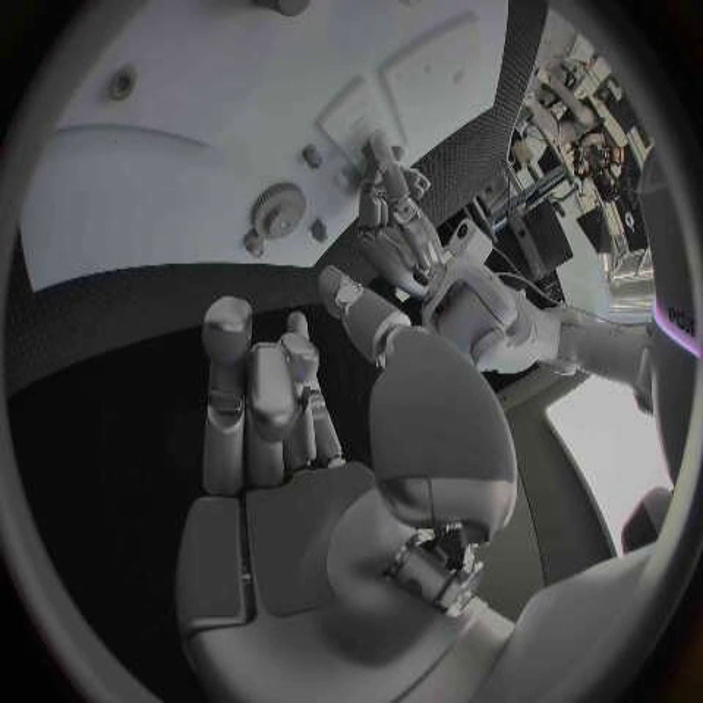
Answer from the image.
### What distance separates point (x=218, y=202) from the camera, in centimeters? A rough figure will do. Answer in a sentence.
Looking through the camera, point (x=218, y=202) is about 14 centimeters away.

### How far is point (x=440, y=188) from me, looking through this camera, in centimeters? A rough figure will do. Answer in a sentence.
Point (x=440, y=188) sits 34 centimeters from the camera.

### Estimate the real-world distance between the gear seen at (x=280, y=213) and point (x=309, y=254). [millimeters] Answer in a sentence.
Point (x=309, y=254) lies at a distance from the gear seen at (x=280, y=213) of about 150 millimeters.

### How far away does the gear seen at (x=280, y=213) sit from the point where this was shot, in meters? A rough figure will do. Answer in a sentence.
The gear seen at (x=280, y=213) has a depth from the camera of 0.17 meters.

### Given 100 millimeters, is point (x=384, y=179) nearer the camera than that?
nope

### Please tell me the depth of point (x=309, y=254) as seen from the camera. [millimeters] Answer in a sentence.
The distance between the lens and point (x=309, y=254) is 319 millimeters.

